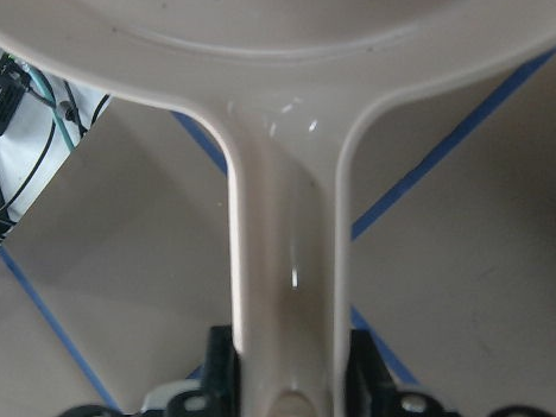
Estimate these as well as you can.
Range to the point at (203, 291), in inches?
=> 18.7in, roughly.
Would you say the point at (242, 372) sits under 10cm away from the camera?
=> no
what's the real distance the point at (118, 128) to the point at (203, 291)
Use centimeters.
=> Close to 17.3cm.
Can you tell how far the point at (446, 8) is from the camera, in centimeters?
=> 16.5cm or so.
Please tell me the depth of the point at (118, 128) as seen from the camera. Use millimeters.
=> Its depth is about 510mm.
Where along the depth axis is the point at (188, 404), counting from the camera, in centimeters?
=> 10.3cm.
